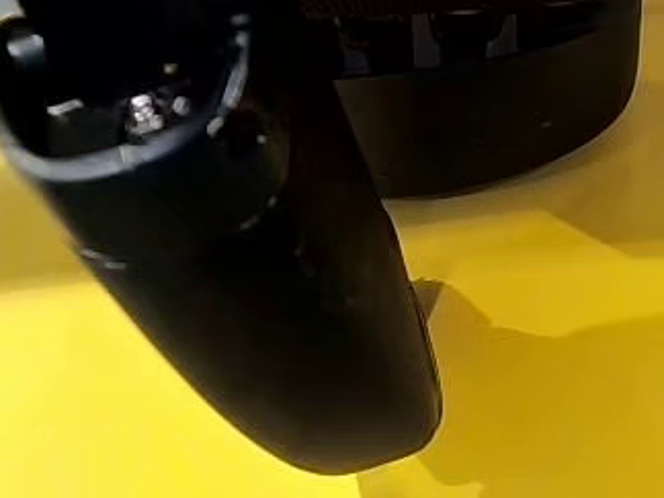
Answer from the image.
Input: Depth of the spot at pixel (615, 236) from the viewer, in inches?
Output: Approximately 4.8 in.
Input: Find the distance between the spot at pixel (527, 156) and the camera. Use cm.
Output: Approximately 14.2 cm.
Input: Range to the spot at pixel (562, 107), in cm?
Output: Close to 13.8 cm.
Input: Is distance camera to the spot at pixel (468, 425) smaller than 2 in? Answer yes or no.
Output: no
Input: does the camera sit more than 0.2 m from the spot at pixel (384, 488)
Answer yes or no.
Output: no
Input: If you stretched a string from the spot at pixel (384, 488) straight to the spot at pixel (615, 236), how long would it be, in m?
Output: I'd say 0.068 m.
